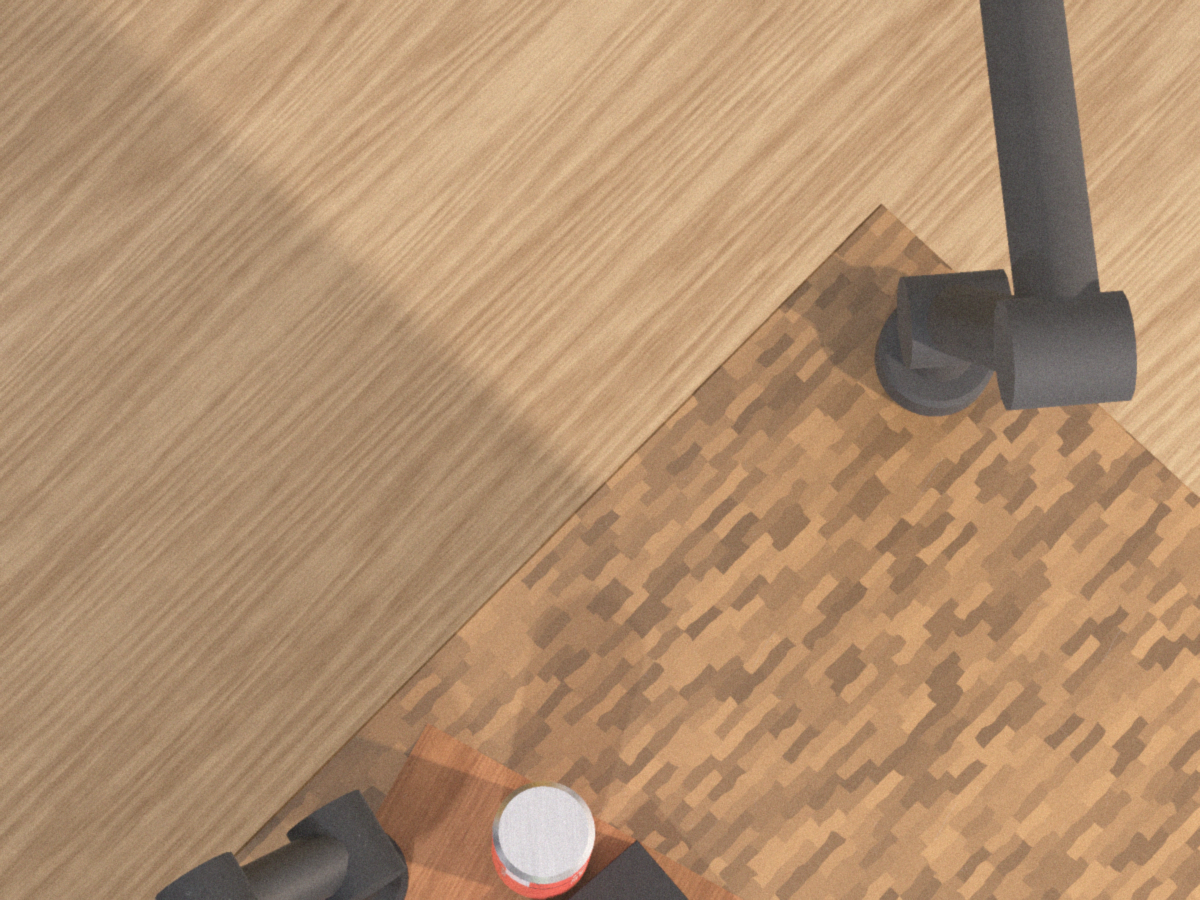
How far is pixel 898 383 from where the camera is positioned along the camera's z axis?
7.591 ft

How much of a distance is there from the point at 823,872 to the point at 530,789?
23.9cm

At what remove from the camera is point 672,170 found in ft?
10.606

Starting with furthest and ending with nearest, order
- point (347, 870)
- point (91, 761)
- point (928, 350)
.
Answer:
point (91, 761) > point (928, 350) > point (347, 870)

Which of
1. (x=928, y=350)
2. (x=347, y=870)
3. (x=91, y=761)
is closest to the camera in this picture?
(x=347, y=870)

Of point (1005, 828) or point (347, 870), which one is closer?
point (347, 870)

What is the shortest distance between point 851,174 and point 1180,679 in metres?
1.032

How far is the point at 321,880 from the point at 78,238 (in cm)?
130.1

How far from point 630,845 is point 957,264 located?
3.684 ft

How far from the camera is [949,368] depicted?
2.275 metres

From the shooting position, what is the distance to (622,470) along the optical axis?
2.329 metres

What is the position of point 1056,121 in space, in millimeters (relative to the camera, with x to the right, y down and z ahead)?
(257, -185, 1892)

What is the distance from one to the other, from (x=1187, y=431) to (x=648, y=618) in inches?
40.96

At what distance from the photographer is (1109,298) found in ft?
6.101

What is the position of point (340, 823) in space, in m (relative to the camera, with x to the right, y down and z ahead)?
(-0.158, 0.228, 2.048)

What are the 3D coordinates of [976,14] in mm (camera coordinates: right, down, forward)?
(368, -425, 3278)

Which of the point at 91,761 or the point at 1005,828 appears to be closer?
the point at 1005,828

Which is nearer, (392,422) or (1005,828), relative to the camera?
(1005,828)

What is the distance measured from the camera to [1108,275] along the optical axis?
10.582 ft

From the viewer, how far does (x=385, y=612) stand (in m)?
3.131

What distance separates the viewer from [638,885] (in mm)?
2236

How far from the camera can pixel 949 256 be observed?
126.93 inches

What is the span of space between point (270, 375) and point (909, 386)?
3.315 feet
